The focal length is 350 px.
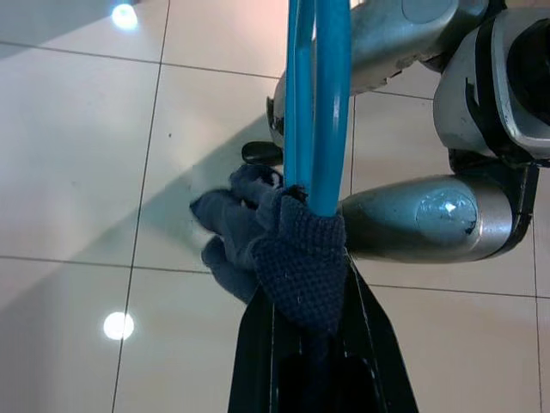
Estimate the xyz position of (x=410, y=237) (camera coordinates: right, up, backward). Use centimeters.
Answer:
(11.7, -2.8, -30.5)

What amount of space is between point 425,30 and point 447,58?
1.65 inches

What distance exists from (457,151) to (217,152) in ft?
1.822

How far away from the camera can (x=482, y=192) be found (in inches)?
11.30

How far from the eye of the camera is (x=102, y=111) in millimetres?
775

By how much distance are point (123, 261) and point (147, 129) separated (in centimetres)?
29.2

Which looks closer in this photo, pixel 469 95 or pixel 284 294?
pixel 284 294

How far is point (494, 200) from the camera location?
28.4cm

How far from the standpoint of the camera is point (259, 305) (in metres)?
0.075

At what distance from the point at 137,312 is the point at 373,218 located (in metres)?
0.600

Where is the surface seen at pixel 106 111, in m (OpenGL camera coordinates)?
(-0.379, 0.208, -0.776)

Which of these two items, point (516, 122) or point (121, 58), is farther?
point (121, 58)

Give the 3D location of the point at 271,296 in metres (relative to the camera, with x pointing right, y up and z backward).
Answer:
(-0.001, -0.019, -0.073)

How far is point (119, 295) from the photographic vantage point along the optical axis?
0.741m

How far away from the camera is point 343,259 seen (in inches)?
3.00

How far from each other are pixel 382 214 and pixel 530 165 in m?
0.122

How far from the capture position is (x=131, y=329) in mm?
735

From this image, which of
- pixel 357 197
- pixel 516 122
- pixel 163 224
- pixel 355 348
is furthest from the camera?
pixel 163 224

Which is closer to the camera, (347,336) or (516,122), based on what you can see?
(347,336)

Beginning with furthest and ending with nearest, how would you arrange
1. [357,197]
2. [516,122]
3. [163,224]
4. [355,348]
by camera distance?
[163,224], [357,197], [516,122], [355,348]

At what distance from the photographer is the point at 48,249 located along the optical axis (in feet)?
2.445

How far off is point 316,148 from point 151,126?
0.783 meters

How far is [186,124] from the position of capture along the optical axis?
785 mm
